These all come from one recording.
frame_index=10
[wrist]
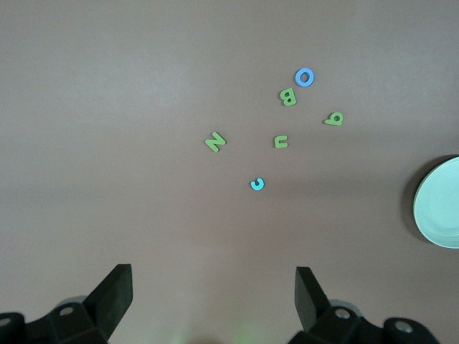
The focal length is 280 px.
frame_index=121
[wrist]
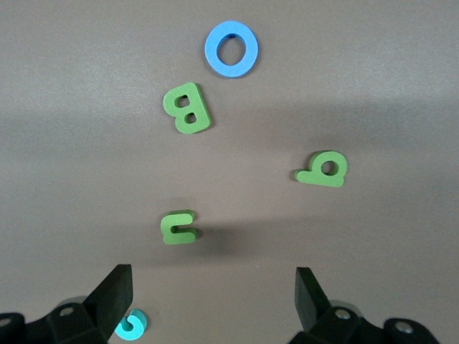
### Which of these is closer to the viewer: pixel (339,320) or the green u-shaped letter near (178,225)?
pixel (339,320)

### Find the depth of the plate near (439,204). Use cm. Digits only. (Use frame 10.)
57.4

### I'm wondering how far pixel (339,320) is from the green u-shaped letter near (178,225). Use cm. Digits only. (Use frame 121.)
13.4

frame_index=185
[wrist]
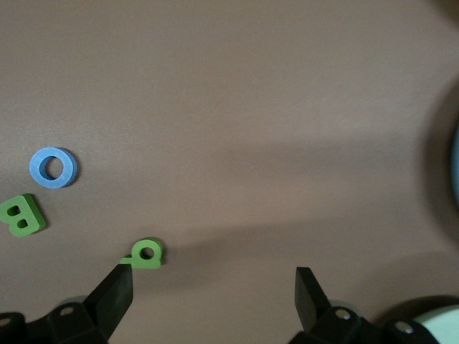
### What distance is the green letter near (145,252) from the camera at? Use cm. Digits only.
23.2

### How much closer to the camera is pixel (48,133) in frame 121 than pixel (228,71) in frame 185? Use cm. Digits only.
3.2

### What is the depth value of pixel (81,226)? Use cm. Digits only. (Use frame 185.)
22.8

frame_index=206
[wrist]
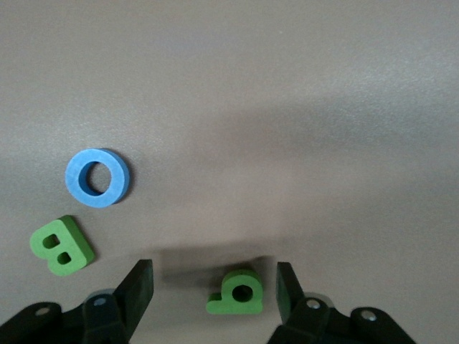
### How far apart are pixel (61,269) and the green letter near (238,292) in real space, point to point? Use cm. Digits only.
10.2

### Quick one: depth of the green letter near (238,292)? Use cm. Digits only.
16.2

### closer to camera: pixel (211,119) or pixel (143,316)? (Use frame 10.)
pixel (211,119)

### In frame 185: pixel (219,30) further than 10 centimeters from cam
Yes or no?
yes

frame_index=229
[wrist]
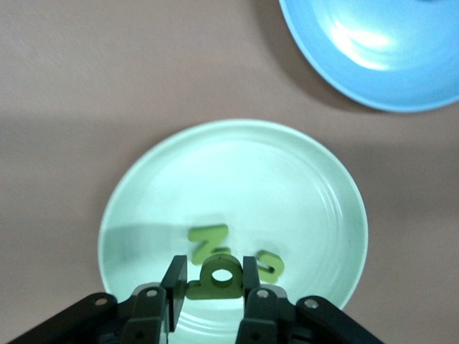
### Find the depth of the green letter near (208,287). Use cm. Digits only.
14.6

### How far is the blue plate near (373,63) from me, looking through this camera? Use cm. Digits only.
20.0

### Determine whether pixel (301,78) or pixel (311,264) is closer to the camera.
pixel (301,78)

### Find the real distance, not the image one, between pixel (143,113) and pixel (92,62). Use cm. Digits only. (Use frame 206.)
3.8

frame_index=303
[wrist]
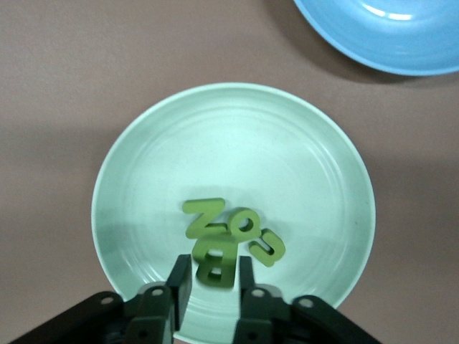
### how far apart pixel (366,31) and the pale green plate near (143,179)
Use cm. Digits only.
18.3

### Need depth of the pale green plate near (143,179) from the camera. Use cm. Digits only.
20.3

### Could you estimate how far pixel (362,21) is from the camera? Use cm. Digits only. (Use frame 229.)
19.3

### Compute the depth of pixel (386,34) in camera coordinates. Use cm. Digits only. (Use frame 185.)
23.6

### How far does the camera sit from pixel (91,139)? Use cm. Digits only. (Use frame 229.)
19.7

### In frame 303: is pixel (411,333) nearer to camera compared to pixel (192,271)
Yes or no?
no

